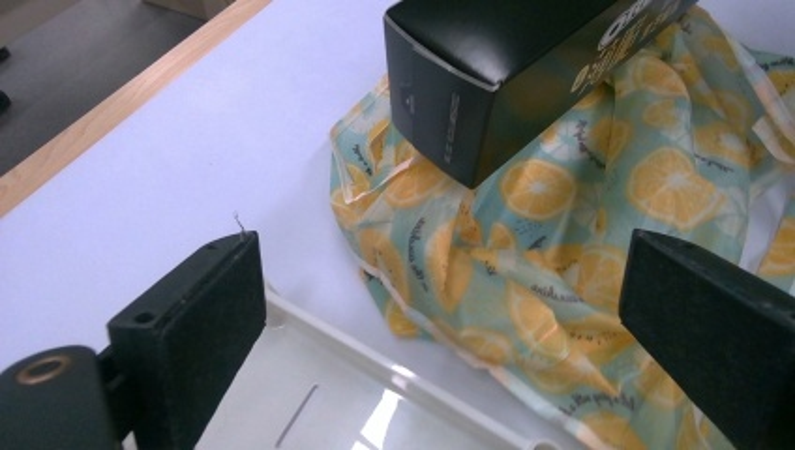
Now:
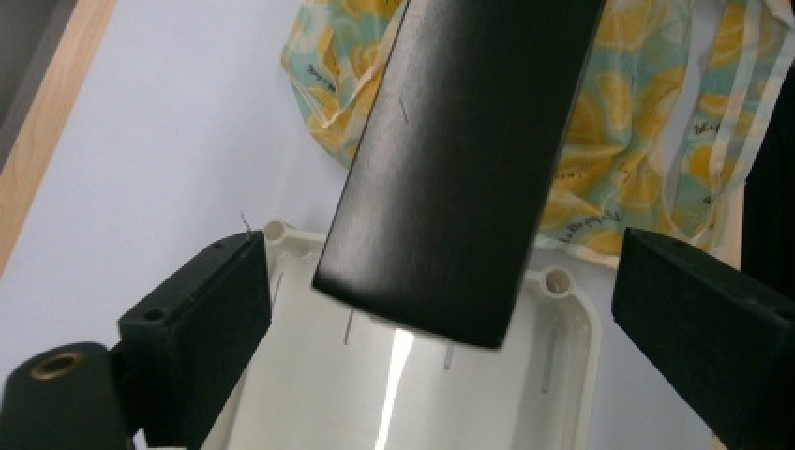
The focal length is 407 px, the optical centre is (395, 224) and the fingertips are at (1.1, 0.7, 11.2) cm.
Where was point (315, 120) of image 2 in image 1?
[341, 194]
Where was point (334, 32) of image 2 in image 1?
[389, 124]
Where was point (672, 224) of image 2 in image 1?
[700, 435]
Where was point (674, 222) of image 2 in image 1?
[702, 433]
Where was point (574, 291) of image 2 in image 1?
out of view
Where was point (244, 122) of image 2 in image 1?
[275, 176]
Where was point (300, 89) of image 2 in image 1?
[339, 161]
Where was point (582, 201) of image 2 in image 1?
[596, 371]
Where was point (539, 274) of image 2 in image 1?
[526, 442]
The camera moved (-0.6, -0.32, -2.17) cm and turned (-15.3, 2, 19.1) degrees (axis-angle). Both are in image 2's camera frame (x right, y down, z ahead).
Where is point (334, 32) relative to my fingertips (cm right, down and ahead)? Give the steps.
Match in image 1: (389, 124)
Lens distortion: small
Without the rotation = (389, 124) rotated by (15.3, -2, -19.1) degrees = (318, 10)
Shift in y = 10 - 32 = -22 px
Pixels from centre = 10 - 224 = -214 px
Depth = (focal length × move down - pixels from centre × move ahead) / shift = (407 × (-0.32) - (-214) × (-2.17)) / (-22) = (-130.24 - 464.38) / (-22) = -594.62 / (-22) = 27.0 cm
Right of the camera = (x - centre x) × depth / focal length = (334 - 395) × 27.0 / 407 = -4.0 cm
Down from the camera = (y - centre y) × depth / focal length = (32 - 224) × 27.0 / 407 = -12.7 cm
Offset = (right, down, depth) - fingertips = (-4.0, -12.7, 27.0) - (1.1, 0.7, 11.2) = (-5.1, -13.4, 15.8) cm
Between the fingers? no
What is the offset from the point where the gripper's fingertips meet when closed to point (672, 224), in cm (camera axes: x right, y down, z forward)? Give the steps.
Match in image 1: (700, 435)
Lens distortion: small
Without the rotation = (700, 435) rotated by (15.3, -2, -19.1) degrees = (691, 214)
Shift in x = 691 - 672 = 19 px
Pixels from centre = 691 - 395 = 296 px
Depth = (focal length × move right - pixels from centre × move ahead) / shift = (407 × (-0.6) - 296 × (-2.17)) / 19 = (-244.2 - (-642.32)) / 19 = 398.12 / 19 = 21.0 cm
Right of the camera ≈ 14.5 cm
Down from the camera ≈ 0.0 cm
Offset = (right, down, depth) - fingertips = (14.5, 0.0, 21.0) - (1.1, 0.7, 11.2) = (13.4, -0.7, 9.8) cm
Between the fingers? no
